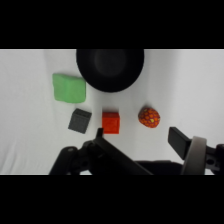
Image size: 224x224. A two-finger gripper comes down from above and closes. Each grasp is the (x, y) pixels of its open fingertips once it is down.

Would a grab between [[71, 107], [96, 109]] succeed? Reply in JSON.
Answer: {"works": false, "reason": "slips"}

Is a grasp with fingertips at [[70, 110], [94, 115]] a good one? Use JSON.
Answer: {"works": true}

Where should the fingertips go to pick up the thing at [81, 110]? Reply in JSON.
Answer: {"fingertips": [[69, 116], [91, 123]]}

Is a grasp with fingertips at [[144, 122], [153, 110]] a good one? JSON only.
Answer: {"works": false, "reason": "too_narrow"}

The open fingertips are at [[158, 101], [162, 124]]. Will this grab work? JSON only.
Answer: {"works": false, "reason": "slips"}

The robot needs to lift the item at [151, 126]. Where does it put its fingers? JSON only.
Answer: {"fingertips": [[139, 125], [158, 108]]}

